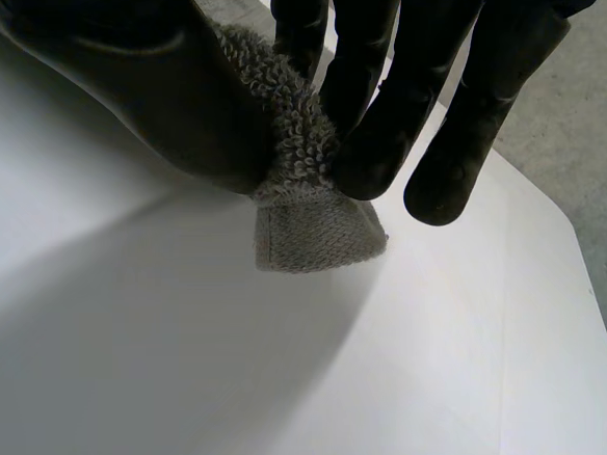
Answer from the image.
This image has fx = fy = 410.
1. Looking at this photo, what's the depth of point (599, 122)? Report lengths in cm. A rough figure will do.
approx. 56 cm
2. What's the front-to-back distance from the counter at (136, 375) to point (290, 394), relative to the camera? Report lengths in cm. A rough figure will do.
approx. 2 cm
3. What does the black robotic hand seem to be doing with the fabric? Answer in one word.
Grasping
4. Quick one: point (556, 407) or point (505, 176), which is farther out from the camera?
point (505, 176)
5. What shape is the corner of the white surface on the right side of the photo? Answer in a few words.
Rounded
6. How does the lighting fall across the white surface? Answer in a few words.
Uneven, with soft shadows
